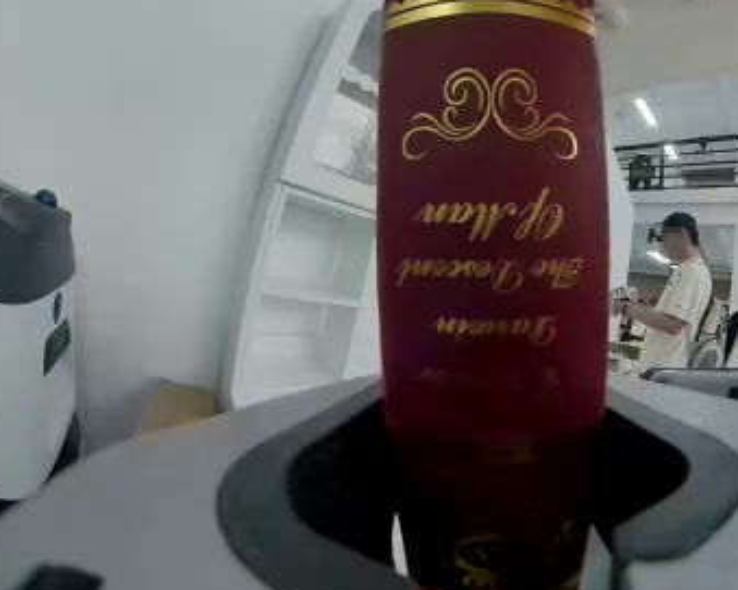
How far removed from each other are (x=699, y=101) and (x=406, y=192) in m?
6.604

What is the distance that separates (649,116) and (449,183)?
21.359 ft

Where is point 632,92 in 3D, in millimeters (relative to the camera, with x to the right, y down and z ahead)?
(4368, -3391, 3659)

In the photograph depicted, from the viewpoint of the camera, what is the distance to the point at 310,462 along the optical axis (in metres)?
0.073

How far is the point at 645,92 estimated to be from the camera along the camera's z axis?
3.520 m

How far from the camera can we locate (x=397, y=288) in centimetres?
8.0

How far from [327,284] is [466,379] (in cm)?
106.1

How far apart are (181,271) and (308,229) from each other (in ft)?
1.253

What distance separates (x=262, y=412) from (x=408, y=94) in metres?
0.086

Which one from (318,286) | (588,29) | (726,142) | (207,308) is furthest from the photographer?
(726,142)

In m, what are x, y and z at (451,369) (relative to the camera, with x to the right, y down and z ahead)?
(0.018, 0.017, 0.073)

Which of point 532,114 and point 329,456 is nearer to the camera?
point 532,114

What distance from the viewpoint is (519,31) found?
0.051 m

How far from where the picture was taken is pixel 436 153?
0.064 m

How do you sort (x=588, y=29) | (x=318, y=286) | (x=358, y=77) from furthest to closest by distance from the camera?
(x=318, y=286) > (x=358, y=77) > (x=588, y=29)

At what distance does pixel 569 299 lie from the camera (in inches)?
2.49

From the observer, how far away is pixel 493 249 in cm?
6.3

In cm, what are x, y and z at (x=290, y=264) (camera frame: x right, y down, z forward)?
(-24.4, -9.0, 105.8)

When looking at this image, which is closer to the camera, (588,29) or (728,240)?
(588,29)

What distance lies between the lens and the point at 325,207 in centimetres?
85.5

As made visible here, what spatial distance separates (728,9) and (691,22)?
0.729m

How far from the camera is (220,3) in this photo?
0.750m

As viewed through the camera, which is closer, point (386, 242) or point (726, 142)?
point (386, 242)
